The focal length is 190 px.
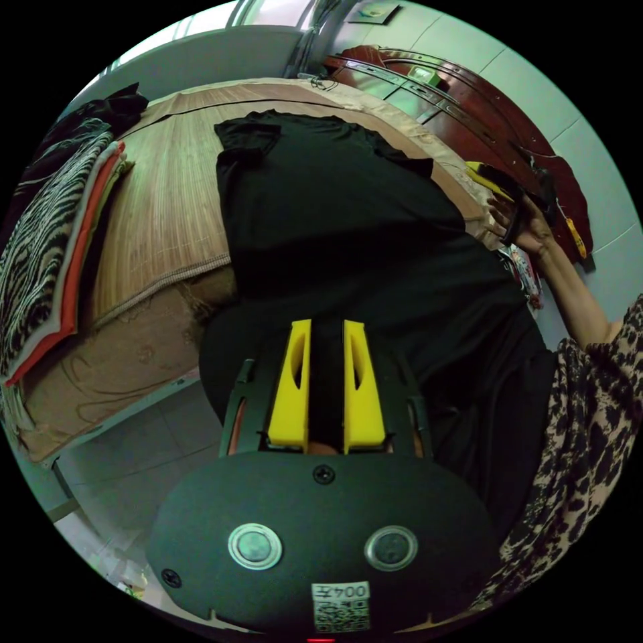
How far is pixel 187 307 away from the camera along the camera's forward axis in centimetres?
19.0

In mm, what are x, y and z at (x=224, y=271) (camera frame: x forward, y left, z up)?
(198, 117, 66)

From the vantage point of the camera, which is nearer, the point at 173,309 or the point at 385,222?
the point at 173,309

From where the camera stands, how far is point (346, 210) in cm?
26.5

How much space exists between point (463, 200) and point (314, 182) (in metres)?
0.582

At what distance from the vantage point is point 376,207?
0.287 meters

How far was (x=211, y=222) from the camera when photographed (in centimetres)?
20.2

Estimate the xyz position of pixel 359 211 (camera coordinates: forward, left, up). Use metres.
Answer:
(0.272, -0.057, 0.189)

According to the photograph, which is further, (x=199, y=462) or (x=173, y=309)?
(x=199, y=462)

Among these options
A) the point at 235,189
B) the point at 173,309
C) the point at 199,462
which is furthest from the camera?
the point at 199,462

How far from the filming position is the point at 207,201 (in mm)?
209

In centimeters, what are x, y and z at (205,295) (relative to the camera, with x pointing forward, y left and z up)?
(19.8, 14.1, 3.8)

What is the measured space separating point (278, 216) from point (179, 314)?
180mm

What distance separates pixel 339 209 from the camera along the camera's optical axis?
0.261m

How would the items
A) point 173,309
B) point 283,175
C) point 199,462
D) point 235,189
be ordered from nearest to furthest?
point 173,309 → point 235,189 → point 283,175 → point 199,462

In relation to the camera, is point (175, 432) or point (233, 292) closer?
point (233, 292)

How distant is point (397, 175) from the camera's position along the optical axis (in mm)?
359

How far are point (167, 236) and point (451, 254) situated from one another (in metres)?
0.505

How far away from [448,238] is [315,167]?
1.083ft

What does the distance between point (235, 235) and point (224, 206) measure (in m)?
0.052

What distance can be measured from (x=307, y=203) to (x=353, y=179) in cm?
14.2

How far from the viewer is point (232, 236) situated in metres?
0.197

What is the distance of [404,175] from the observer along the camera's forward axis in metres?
0.370
